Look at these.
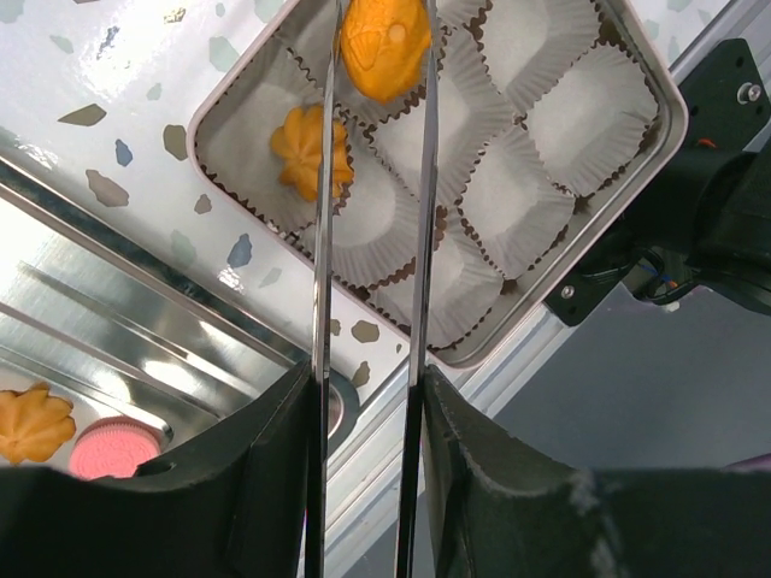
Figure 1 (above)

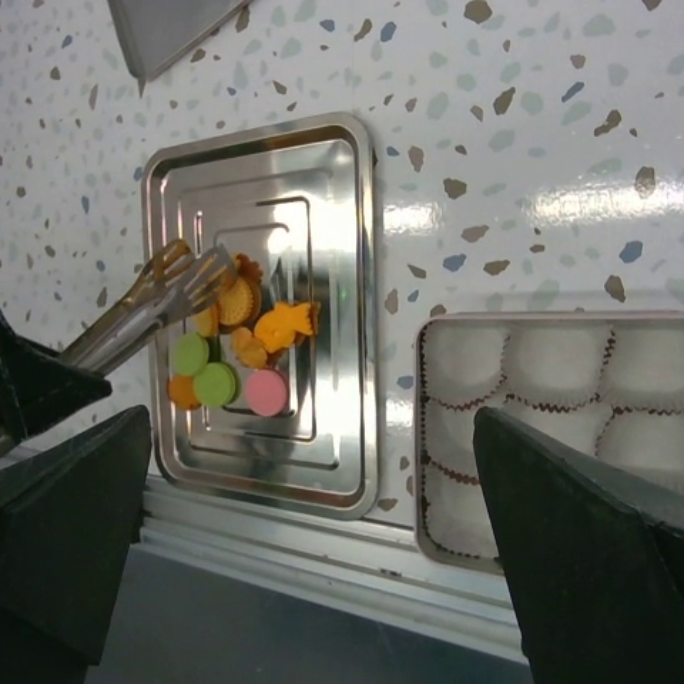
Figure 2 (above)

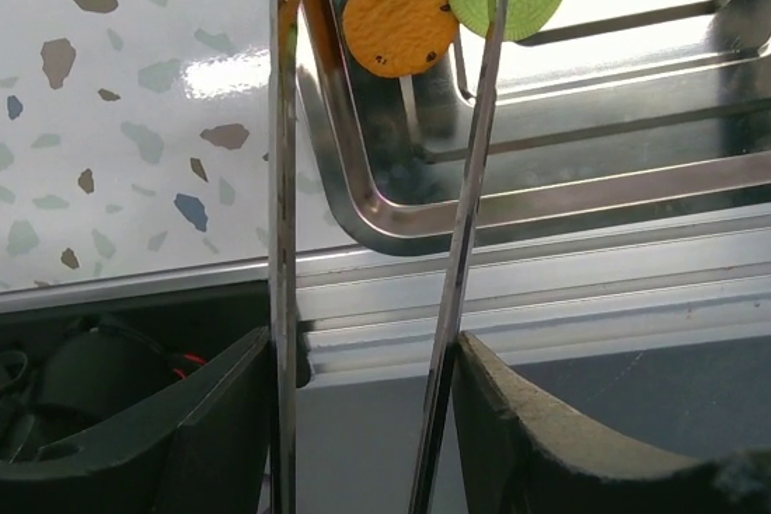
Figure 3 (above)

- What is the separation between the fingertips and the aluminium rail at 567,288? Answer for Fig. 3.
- approx. 167 millimetres
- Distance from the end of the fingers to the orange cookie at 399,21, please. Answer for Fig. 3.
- approx. 124 millimetres
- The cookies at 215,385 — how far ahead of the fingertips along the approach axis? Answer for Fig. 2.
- approx. 241 millimetres
